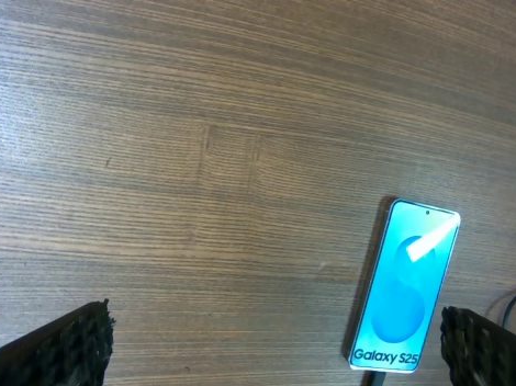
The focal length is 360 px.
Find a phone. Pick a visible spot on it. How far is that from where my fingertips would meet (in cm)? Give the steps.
Where the fingertips would meet: at (280, 324), depth ≈ 9.5 cm
Phone: at (421, 229), depth ≈ 29.5 cm
Ahead = object depth - fingertip depth = 29.5 - 9.5 = 20.0 cm
Right of the fingertips ≈ 11.5 cm
Down from the fingertips ≈ -0.8 cm
Straight-line distance = √(ahead² + right² + down²) = √(20.0² + 11.5² + (-0.8)²) = 23.1 cm
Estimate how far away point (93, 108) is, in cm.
22.4
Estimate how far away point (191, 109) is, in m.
0.241
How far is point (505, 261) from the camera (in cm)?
33.7
